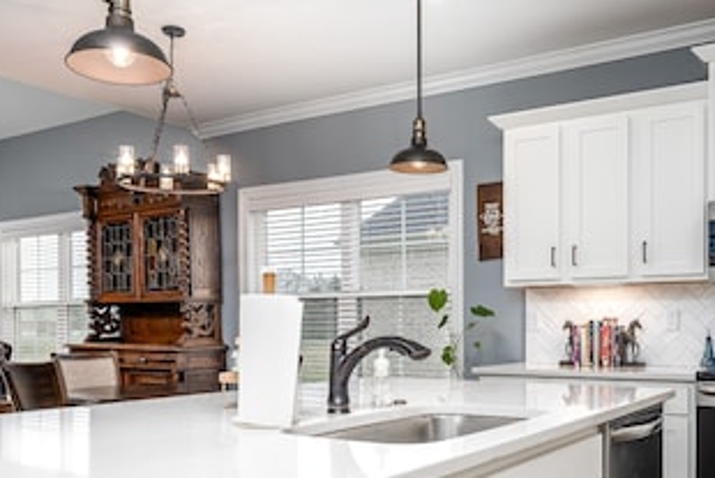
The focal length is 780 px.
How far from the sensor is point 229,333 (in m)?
6.10

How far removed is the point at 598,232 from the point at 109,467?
11.0 ft

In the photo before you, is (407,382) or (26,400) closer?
(407,382)

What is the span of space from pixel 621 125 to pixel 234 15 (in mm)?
2113

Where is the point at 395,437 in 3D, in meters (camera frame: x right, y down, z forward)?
(0.11, 0.57, 2.19)

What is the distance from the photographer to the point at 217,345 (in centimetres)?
598

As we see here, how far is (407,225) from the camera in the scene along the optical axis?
209 inches

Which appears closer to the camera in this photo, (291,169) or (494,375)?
(494,375)

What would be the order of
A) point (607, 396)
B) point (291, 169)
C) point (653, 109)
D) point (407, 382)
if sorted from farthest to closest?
point (291, 169) → point (653, 109) → point (407, 382) → point (607, 396)

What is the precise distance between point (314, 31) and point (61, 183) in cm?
426

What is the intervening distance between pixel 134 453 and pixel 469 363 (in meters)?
3.67

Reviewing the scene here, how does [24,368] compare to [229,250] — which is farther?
[229,250]

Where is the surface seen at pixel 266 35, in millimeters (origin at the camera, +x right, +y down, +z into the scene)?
(-495, -1106, 4533)

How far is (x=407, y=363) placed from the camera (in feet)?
17.9

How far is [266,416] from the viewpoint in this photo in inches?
70.4

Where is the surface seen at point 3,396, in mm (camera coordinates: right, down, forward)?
(-2980, 1344, 6663)

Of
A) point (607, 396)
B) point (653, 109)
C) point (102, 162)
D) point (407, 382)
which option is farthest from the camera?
point (102, 162)

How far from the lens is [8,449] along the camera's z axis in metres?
1.51

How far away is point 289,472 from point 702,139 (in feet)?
10.9

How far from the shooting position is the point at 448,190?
5098 mm

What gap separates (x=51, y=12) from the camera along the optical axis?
4282 mm

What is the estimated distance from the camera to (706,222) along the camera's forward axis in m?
3.77

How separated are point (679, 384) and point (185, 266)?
374 cm
